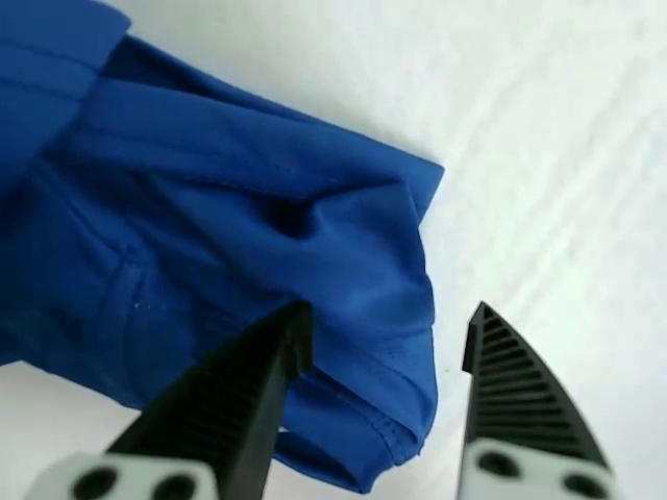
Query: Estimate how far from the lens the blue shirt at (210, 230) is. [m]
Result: Roughly 0.112 meters from the viewpoint.
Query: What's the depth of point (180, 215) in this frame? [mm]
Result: The camera is 112 millimeters from point (180, 215).
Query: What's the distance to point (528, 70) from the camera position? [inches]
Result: 4.7 inches, roughly.
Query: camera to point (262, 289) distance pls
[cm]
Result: Looks like 12.2 centimeters.
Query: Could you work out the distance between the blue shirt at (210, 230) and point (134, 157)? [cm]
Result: It comes to 2.3 centimeters.
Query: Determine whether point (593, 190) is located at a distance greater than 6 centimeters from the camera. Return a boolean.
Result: true
